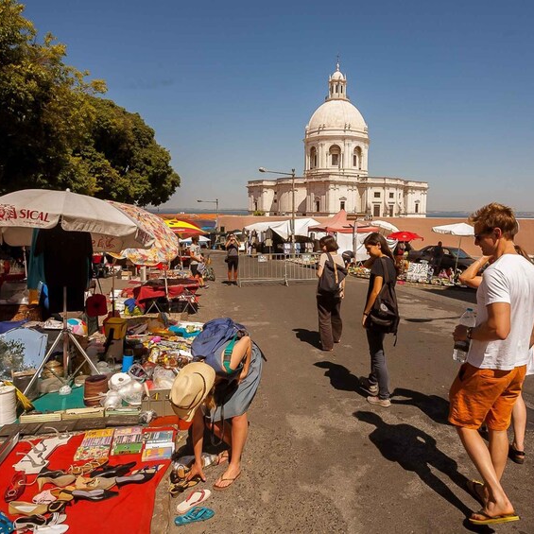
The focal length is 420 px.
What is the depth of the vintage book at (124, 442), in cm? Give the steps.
Opposite edges: (112, 442), (143, 442)
Physical size across the line of sight ≈ 30.8 cm
Apparent size = 143 − 112 = 31 px
Distance = focal length × physical size ÷ apparent size = 420 × 30.8 ÷ 31 = 417.3 cm
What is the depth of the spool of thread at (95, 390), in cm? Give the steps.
Opposite edges: (95, 374), (95, 406)
Physical size across the line of sight ≈ 38.1 cm
Apparent size = 406 − 374 = 32 px
Distance = focal length × physical size ÷ apparent size = 420 × 38.1 ÷ 32 = 500.1 cm
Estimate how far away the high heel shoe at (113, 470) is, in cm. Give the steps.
Opposite edges: (90, 472), (134, 466)
Physical size across the line of sight ≈ 38.6 cm
Apparent size = √((134 − 90)² + (472 − 466)²) = 44 px
Distance = focal length × physical size ÷ apparent size = 420 × 38.6 ÷ 44 = 368.5 cm
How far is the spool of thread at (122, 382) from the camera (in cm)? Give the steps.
Opposite edges: (109, 389), (131, 376)
Physical size across the line of sight ≈ 32.3 cm
Apparent size = √((131 − 109)² + (389 − 376)²) = 26 px
Distance = focal length × physical size ÷ apparent size = 420 × 32.3 ÷ 26 = 521.8 cm
